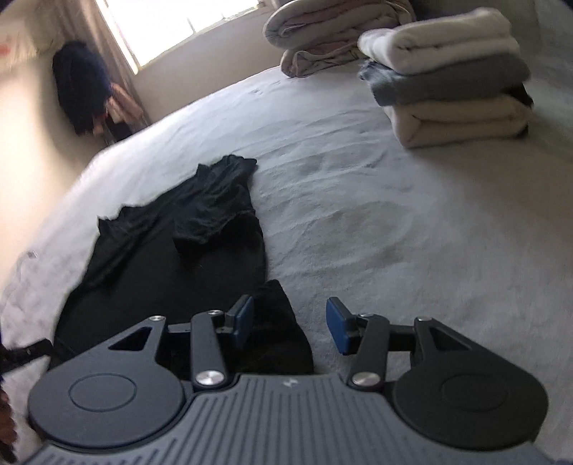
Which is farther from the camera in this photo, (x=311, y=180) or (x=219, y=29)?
(x=219, y=29)

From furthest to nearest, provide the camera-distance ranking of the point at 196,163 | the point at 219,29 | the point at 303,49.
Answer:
1. the point at 219,29
2. the point at 303,49
3. the point at 196,163

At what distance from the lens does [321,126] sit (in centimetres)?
37.0

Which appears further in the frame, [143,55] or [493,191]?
[143,55]

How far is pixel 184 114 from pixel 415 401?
1.23 meters

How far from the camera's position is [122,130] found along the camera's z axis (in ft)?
6.66

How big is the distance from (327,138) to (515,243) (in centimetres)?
26.5

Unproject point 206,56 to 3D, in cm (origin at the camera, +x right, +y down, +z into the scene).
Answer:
(-71.5, -156.6, 184.2)

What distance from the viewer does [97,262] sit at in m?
0.34

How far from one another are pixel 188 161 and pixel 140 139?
2.812 feet

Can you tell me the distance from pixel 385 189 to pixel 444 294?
0.12 m

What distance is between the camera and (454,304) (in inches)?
5.26

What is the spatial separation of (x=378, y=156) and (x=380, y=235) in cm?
11.6

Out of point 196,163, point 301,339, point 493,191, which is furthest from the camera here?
point 196,163

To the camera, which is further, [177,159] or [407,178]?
[177,159]

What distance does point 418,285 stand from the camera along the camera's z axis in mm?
153

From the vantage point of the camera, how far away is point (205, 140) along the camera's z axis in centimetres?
56.2

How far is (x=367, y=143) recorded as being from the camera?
0.29 meters

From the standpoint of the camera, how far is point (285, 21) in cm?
62.3

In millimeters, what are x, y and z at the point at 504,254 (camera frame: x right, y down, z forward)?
(147, 12, 137)

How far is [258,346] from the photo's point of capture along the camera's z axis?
0.449ft

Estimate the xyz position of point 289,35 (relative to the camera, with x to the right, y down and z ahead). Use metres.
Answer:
(0.001, -0.626, 0.655)

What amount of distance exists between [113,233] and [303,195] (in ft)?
1.10
